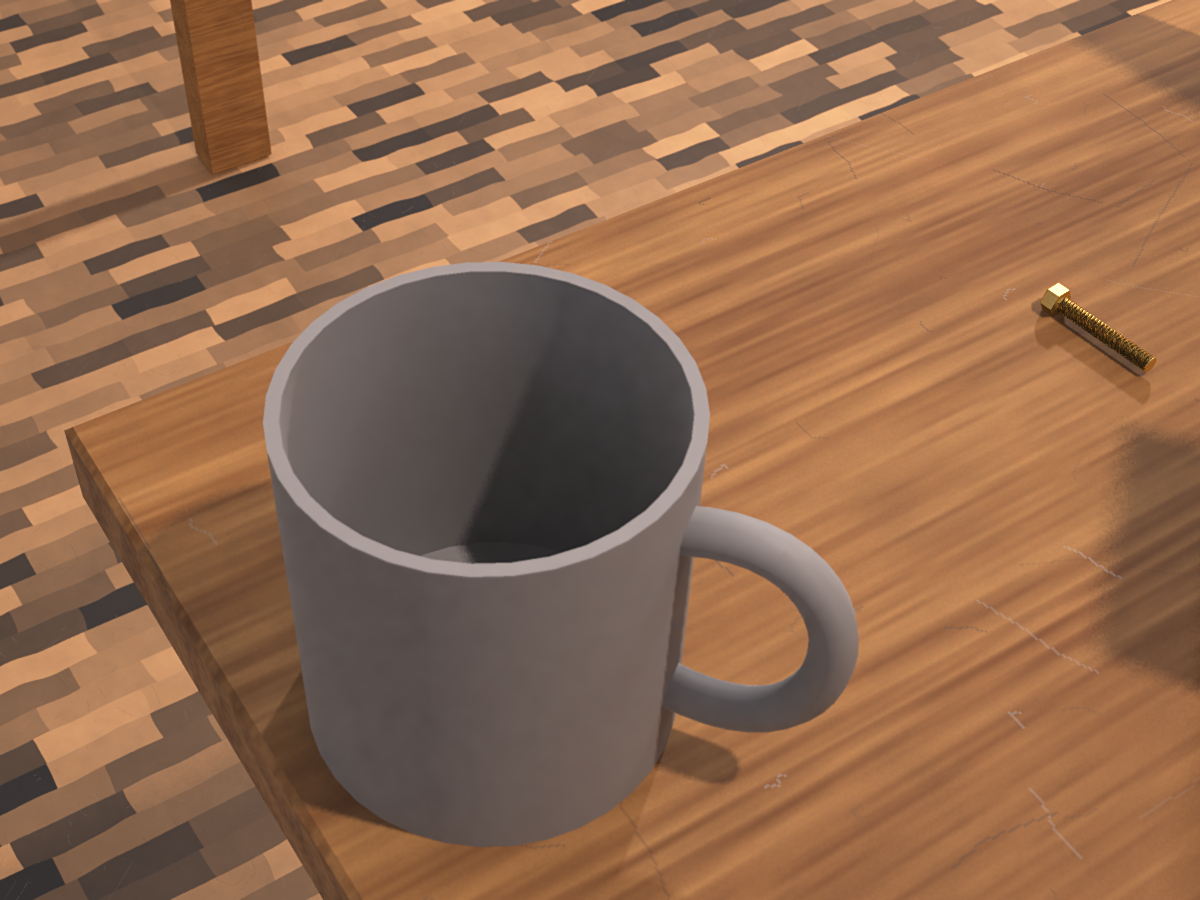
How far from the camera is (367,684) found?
0.32m

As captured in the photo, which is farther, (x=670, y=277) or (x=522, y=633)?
(x=670, y=277)

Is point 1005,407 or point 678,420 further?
point 1005,407

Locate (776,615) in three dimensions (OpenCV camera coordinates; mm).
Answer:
(43, 40, 402)

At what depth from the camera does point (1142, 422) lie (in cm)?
45.3

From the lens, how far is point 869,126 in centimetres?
54.3

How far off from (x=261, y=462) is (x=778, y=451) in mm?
135

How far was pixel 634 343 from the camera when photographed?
0.34m

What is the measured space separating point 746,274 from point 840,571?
0.372 feet

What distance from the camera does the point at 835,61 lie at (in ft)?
6.54

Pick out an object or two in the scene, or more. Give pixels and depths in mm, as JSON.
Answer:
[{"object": "bolt", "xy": [1094, 326], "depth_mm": 471}]

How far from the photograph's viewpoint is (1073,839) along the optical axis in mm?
362

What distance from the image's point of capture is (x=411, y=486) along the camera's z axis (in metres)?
0.39

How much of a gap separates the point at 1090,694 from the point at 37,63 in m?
1.80

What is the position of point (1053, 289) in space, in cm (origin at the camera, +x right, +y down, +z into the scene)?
(13.0, -4.6, 47.8)

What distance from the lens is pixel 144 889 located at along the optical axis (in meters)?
1.21

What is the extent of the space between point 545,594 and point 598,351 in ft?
0.25

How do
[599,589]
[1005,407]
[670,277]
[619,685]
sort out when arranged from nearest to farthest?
[599,589]
[619,685]
[1005,407]
[670,277]
